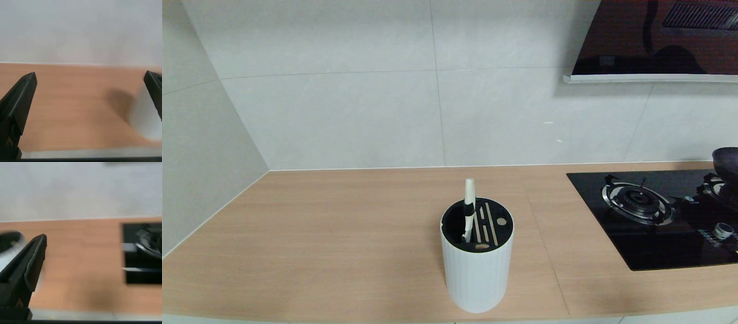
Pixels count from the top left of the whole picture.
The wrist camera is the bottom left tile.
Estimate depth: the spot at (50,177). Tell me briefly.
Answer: About 31.6 inches from the camera.
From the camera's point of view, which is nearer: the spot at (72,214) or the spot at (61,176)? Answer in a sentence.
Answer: It's the spot at (61,176).
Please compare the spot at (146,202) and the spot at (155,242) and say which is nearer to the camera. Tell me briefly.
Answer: Should be the spot at (155,242).
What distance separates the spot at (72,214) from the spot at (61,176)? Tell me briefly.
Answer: approx 9.1 inches
